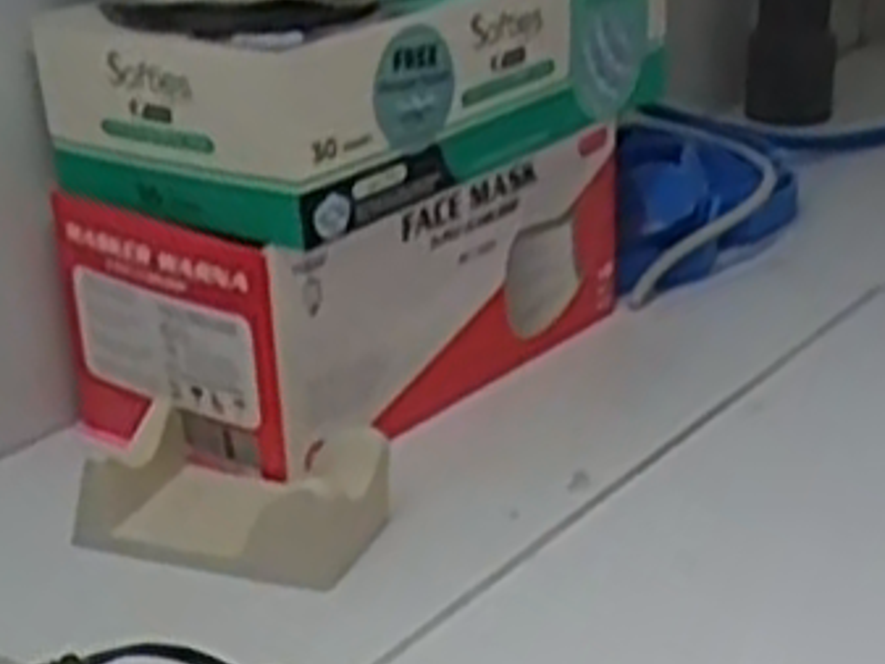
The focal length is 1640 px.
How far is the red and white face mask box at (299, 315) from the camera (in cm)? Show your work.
Edge pixels: (71, 348), (615, 282)
Actual span ≈ 20.3 cm
Span in pixels = sqrt((615 - 71)^2 + (348 - 282)^2) = 548 px
Distance from the camera = focal length * actual span / span in pixels = 1640 * 20.3 / 548 = 60.8 cm
